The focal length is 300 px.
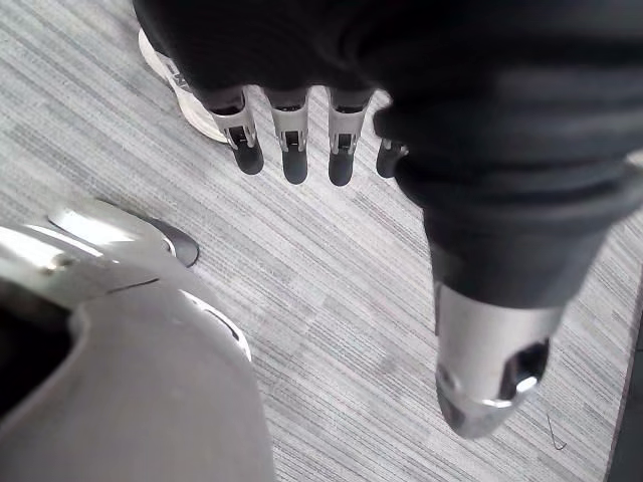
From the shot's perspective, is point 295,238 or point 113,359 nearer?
point 113,359

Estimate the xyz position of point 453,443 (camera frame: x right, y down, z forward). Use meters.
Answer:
(0.272, 0.424, 0.670)

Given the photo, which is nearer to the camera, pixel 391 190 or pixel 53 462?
pixel 53 462

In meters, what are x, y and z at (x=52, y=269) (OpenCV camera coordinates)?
(-0.162, 0.011, 0.178)

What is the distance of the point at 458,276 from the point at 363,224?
1.888ft

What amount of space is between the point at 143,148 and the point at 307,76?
0.555 meters

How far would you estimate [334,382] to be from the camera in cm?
60.0

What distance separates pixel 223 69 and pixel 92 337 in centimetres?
12.6

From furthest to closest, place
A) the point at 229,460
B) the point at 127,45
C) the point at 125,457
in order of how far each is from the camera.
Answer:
the point at 127,45
the point at 229,460
the point at 125,457

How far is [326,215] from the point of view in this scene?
0.617 meters

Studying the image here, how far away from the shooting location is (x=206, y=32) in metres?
0.070

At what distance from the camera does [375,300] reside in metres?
0.638

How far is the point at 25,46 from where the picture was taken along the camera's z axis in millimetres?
480

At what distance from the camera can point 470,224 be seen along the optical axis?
0.060 metres

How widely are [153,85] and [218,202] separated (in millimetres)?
228

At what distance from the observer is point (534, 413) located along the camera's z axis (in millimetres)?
747

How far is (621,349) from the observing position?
2.834ft

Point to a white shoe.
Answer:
(185, 94)
